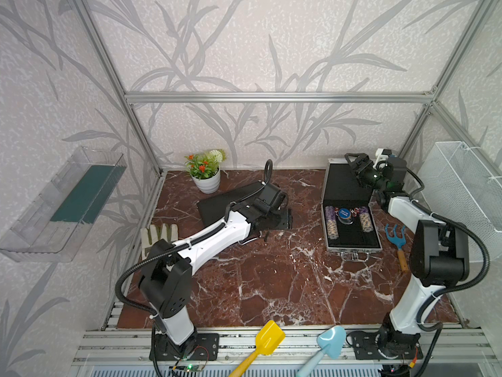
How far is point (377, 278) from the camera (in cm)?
89.1
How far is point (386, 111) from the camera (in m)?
1.035
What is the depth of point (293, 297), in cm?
84.8
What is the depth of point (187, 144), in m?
1.155
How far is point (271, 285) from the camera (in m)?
0.873
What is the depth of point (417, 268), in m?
0.534
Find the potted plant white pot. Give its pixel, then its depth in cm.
(204, 167), 102.9 cm
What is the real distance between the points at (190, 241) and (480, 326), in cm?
93.9
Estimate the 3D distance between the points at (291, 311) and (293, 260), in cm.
18.2
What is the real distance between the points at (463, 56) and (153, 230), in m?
1.278
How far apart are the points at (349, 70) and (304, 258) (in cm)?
71.2
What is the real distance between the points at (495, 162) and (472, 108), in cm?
20.1
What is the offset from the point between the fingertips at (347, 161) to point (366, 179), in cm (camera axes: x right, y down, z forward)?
3.5, 7.3, -9.1
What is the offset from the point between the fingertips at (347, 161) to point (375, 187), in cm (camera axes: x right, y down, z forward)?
5.6, 10.1, -11.6
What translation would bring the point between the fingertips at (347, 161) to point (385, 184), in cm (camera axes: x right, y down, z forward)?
6.1, 9.1, -17.1
